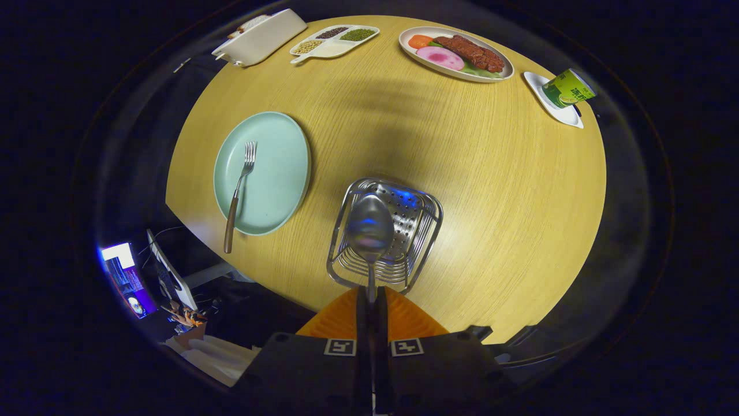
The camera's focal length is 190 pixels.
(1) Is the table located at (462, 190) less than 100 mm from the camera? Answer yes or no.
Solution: no
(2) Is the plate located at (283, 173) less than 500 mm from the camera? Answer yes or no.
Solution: yes
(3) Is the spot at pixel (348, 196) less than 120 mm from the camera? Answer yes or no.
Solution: no
